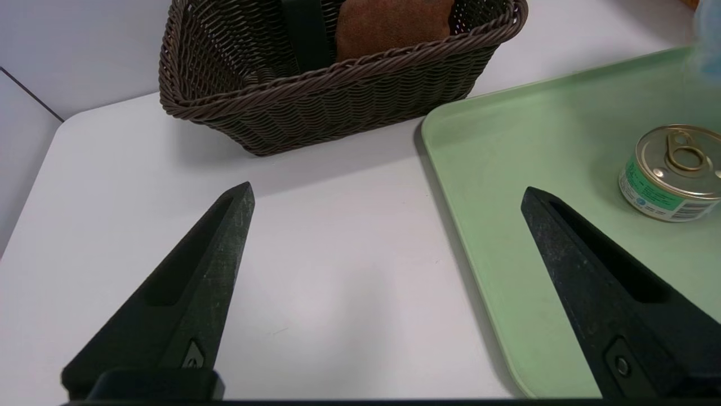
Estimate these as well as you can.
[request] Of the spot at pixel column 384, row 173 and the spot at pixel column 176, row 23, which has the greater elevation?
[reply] It's the spot at pixel column 176, row 23.
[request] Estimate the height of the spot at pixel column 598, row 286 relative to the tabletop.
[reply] Its height is 17.7 cm.
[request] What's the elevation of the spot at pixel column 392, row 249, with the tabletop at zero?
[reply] Its height is 0.0 cm.
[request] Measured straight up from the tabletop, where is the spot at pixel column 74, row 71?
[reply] It's 5.1 cm up.
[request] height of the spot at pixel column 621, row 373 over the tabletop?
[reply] It's 17.3 cm up.
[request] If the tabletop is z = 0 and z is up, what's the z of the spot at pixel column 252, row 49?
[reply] Its height is 3.6 cm.
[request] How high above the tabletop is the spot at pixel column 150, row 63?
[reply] It's 3.7 cm up.
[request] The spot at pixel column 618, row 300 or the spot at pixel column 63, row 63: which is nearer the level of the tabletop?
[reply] It's the spot at pixel column 63, row 63.
